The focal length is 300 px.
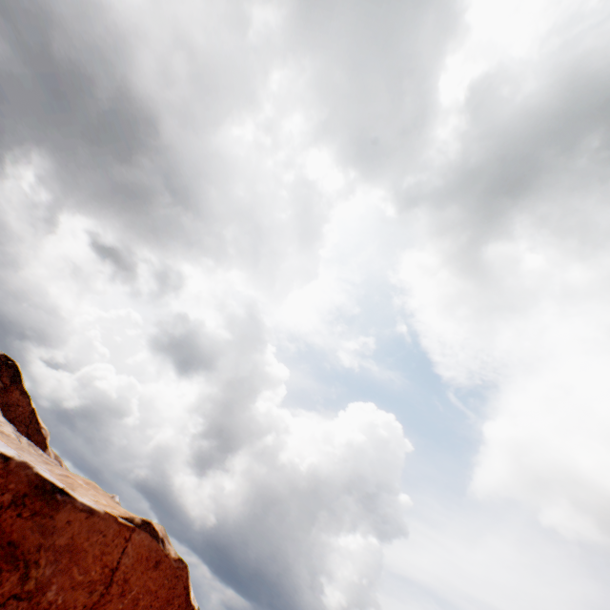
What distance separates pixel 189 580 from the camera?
52.2 ft

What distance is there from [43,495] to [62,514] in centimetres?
91

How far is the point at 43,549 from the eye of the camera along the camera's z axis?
397 inches

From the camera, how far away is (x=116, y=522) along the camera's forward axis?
12.2 metres

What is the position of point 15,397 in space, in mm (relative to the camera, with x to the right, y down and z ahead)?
(-42324, 13597, 44625)

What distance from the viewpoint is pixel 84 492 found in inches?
539

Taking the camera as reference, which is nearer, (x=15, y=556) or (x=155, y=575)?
(x=15, y=556)

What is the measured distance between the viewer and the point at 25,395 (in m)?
45.6

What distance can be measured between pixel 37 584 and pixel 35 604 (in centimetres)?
63

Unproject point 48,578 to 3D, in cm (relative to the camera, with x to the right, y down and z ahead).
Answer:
(-868, 923, 1030)

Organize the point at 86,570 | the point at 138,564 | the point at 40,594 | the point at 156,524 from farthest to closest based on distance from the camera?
the point at 156,524 → the point at 138,564 → the point at 86,570 → the point at 40,594

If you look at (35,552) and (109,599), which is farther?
(109,599)

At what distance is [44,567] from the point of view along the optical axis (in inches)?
401

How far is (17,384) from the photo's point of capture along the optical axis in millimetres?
45656

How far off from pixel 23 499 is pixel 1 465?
1318 mm

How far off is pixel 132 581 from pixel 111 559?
5.66 feet

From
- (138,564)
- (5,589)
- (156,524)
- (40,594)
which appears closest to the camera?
(5,589)

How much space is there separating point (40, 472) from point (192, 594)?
11946 millimetres

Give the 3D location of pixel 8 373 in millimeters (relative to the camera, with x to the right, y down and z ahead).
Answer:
(-44383, 10187, 45594)

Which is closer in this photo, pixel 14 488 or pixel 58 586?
pixel 14 488

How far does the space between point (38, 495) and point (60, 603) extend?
13.8 feet

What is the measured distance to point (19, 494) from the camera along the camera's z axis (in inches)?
387

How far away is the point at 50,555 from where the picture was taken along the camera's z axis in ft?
33.7
